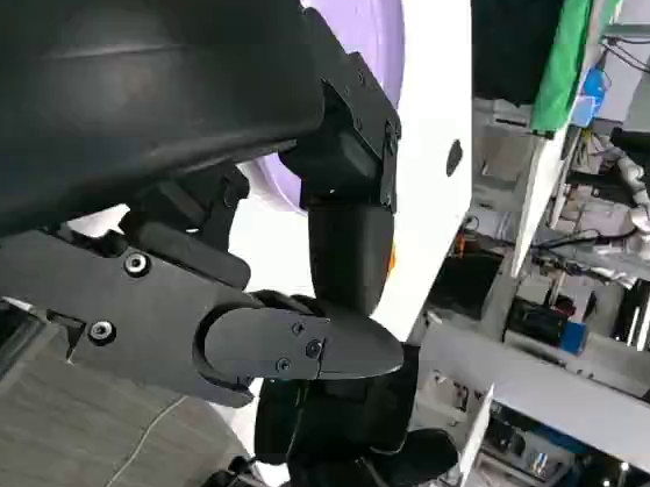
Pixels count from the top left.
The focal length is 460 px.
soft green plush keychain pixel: not in frame
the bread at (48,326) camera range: not in the image
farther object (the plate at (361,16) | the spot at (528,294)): the spot at (528,294)
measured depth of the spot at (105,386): 1.13m
